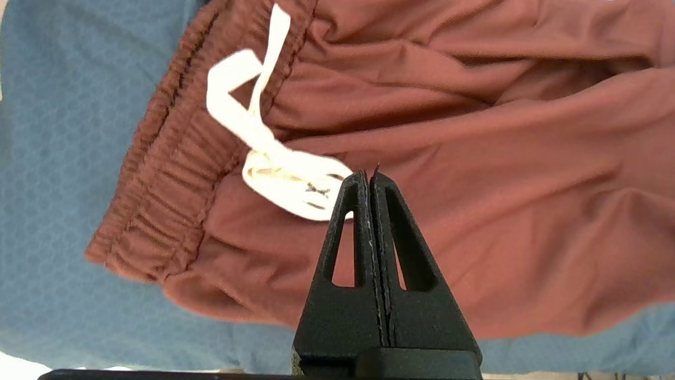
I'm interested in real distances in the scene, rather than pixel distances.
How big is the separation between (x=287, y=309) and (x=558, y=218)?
0.656 feet

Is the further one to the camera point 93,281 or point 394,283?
point 93,281

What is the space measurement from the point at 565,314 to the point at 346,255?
170mm

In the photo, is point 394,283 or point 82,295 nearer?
point 394,283

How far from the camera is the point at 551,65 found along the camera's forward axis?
0.250 meters

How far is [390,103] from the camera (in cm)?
18.8

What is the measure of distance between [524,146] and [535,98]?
0.047 m

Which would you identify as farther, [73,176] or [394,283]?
[73,176]

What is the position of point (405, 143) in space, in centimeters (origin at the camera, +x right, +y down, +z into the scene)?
(3.8, -2.8, 19.2)

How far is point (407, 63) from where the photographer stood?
18.9cm

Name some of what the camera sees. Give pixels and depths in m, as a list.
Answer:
- drawstring (273, 164): 0.147 m

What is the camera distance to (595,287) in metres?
0.250

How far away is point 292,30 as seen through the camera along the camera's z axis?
175 mm

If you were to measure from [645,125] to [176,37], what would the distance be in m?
0.330

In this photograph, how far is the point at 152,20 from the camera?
0.597 ft

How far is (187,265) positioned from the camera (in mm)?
171

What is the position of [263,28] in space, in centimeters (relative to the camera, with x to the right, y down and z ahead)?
(-3.7, -8.4, 17.4)

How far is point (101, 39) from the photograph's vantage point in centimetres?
18.1
